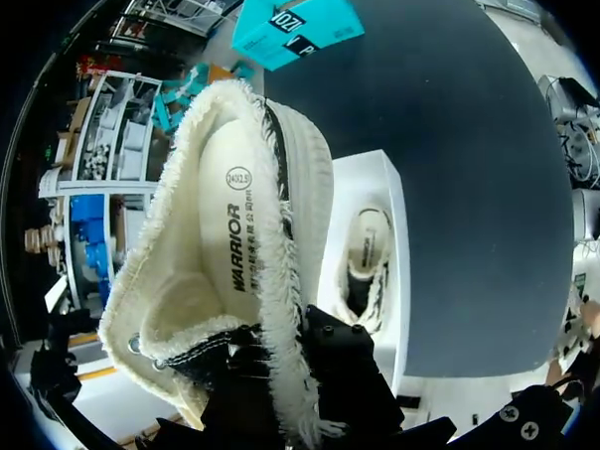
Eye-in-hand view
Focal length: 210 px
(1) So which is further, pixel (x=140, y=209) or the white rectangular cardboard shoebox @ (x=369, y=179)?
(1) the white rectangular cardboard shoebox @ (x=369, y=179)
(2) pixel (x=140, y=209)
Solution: 2
